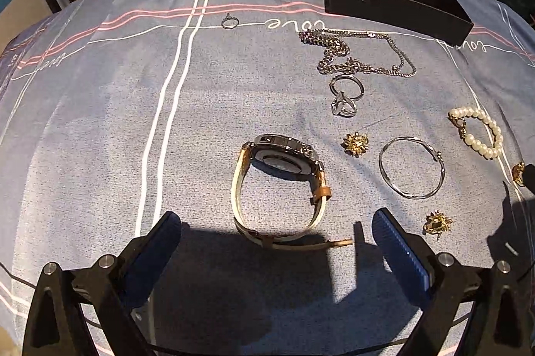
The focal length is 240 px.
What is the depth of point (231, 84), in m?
0.188
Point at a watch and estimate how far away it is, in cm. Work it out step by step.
Pixel: (285, 156)
Endpoints: (234, 217), (325, 182)
Span in the image = √((325 − 234)² + (217 − 182)²) = 97 px
Real span ≈ 5.7 cm
Distance = focal length × real span ÷ span in the image = 240 × 5.7 ÷ 97 = 14.1 cm
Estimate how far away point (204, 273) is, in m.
0.116
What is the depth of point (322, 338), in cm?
9.7
